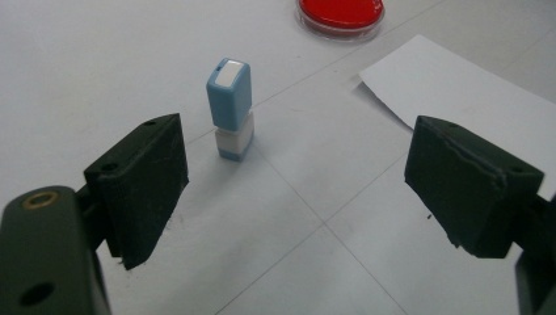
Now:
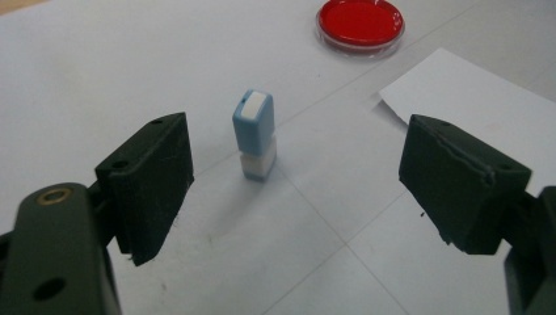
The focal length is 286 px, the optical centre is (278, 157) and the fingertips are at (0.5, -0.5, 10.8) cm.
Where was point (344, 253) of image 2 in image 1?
[322, 233]
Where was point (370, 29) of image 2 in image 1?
[350, 11]
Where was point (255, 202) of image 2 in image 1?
[230, 182]
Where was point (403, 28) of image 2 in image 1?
[383, 12]
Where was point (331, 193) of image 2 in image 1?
[310, 173]
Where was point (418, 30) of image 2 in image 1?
[397, 17]
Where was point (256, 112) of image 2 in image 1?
[232, 80]
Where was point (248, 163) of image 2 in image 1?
[223, 139]
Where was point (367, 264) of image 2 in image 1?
[346, 243]
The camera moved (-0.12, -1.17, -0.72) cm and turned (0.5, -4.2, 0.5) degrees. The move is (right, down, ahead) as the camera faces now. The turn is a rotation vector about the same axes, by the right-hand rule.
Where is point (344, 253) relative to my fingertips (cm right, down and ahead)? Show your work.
In image 1: (322, 233)
Lens distortion: small
With the camera's turn undone = (322, 233) rotated by (-0.5, 4.2, -0.5) degrees = (345, 236)
Shift in y = 236 - 253 = -17 px
Pixels from centre = 236 - 157 = 79 px
Depth = (focal length · move down - pixels from centre · move ahead) / shift = (286 · (-1.17) - 79 · (-0.72)) / (-17) = (-334.62 - (-56.88)) / (-17) = -277.74 / (-17) = 16.3 cm
Right of the camera = (x - centre x) · depth / focal length = (344 - 278) · 16.3 / 286 = 3.8 cm
Down from the camera = (y - centre y) · depth / focal length = (253 - 157) · 16.3 / 286 = 5.5 cm
Offset = (right, down, depth) - fingertips = (3.8, 5.5, 16.3) - (0.5, -0.5, 10.8) = (3.3, 6.0, 5.5) cm
Is that point where the fingertips would close? no
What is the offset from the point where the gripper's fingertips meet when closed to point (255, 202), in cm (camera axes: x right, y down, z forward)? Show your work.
In image 1: (230, 182)
Lens distortion: small
With the camera's turn undone = (230, 182) rotated by (-0.5, 4.2, -0.5) degrees = (252, 185)
Shift in y = 185 - 202 = -17 px
Pixels from centre = 185 - 157 = 28 px
Depth = (focal length · move down - pixels from centre · move ahead) / shift = (286 · (-1.17) - 28 · (-0.72)) / (-17) = (-334.62 - (-20.16)) / (-17) = -314.46 / (-17) = 18.5 cm
Right of the camera = (x - centre x) · depth / focal length = (255 - 278) · 18.5 / 286 = -1.5 cm
Down from the camera = (y - centre y) · depth / focal length = (202 - 157) · 18.5 / 286 = 2.9 cm
Offset = (right, down, depth) - fingertips = (-1.5, 2.9, 18.5) - (0.5, -0.5, 10.8) = (-2.0, 3.4, 7.7) cm
Is that point where the fingertips would close? no
